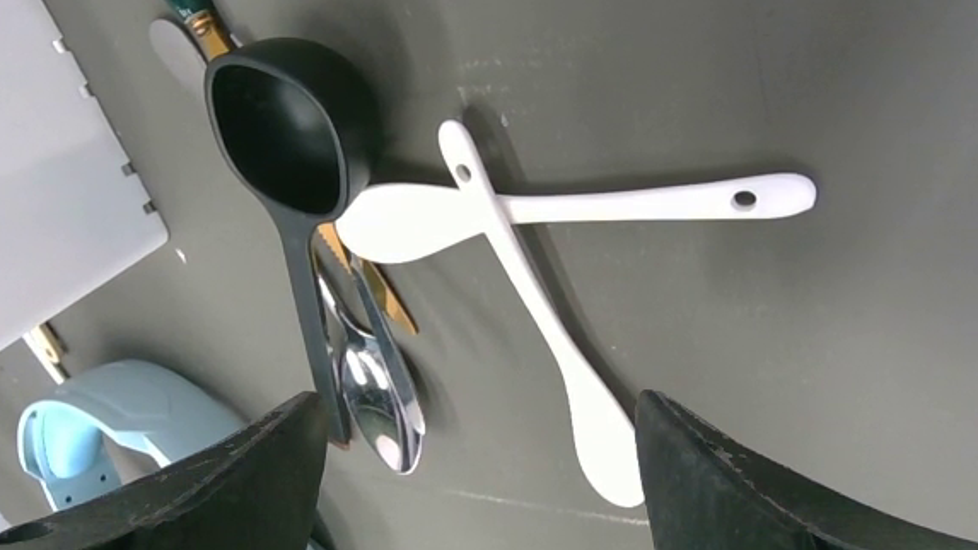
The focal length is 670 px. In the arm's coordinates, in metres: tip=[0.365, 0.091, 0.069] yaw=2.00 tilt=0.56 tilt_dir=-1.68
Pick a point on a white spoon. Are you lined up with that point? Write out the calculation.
White spoon: at (601, 422)
Going straight down, the gripper lands at: (573, 288)
Offset right in the picture ≈ 0.015 m
Offset up in the picture ≈ -0.041 m
Picture right, in the arm's axes = (cos(yaw), sin(yaw)) = (cos(2.00), sin(2.00)) = (-0.416, 0.909)
Picture up, in the arm's axes = (-sin(yaw), cos(yaw)) = (-0.909, -0.416)
Move = offset right × picture right + offset up × picture up = 0.015 × (-0.416, 0.909) + (-0.041) × (-0.909, -0.416) = (0.031, 0.031) m
Goal = tip + move = (0.365, 0.091) + (0.031, 0.031) = (0.396, 0.122) m
Length of the move = √(0.031² + 0.031²) = 0.044 m
Lined up (within 0.02 m)? 0.044 ≥ 0.02, so no
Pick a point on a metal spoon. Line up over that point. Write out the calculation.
Metal spoon: at (381, 414)
Going straight down, the gripper lands at: (573, 288)
Offset right in the picture ≈ -0.063 m
Offset up in the picture ≈ -0.067 m
Picture right, in the arm's axes = (cos(yaw), sin(yaw)) = (cos(2.00), sin(2.00)) = (-0.416, 0.909)
Picture up, in the arm's axes = (-sin(yaw), cos(yaw)) = (-0.909, -0.416)
Move = offset right × picture right + offset up × picture up = -0.063 × (-0.416, 0.909) + (-0.067) × (-0.909, -0.416) = (0.087, -0.029) m
Goal = tip + move = (0.365, 0.091) + (0.087, -0.029) = (0.452, 0.062) m
Length of the move = √(0.087² + (-0.029)²) = 0.092 m
Lined up before the move (within 0.02 m)? 0.092 ≥ 0.02, so no
